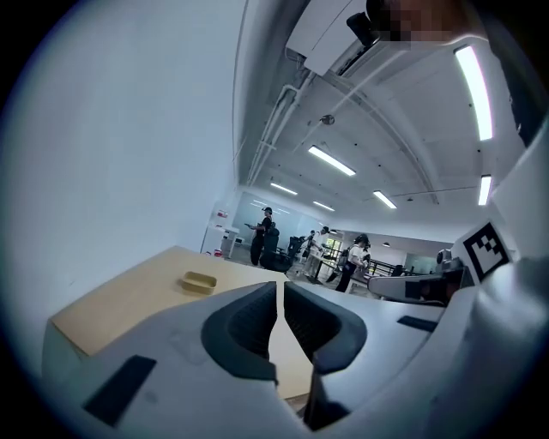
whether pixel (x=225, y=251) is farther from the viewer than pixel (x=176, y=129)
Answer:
yes
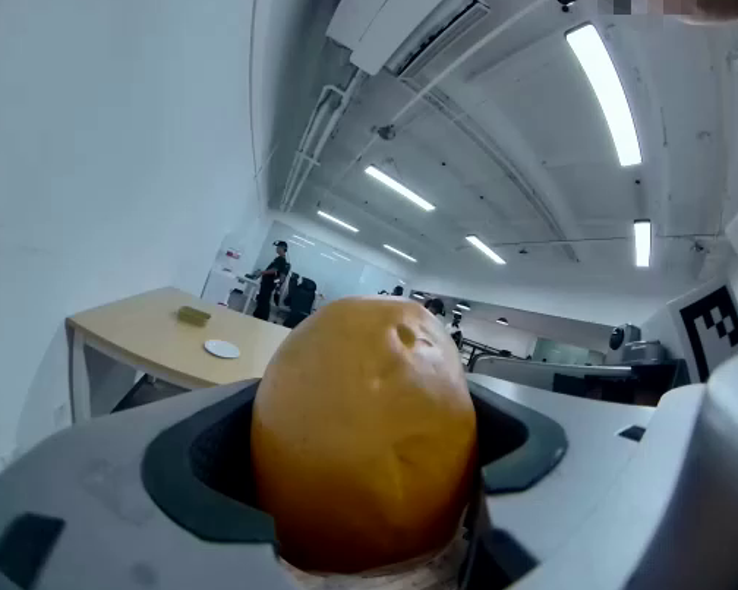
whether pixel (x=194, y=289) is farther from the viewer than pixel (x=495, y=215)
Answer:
no
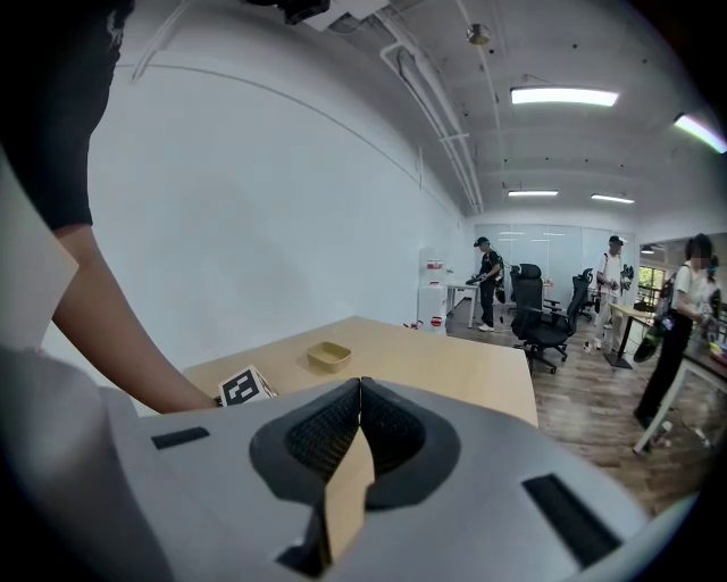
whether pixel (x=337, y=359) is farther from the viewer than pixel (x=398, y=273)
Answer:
no
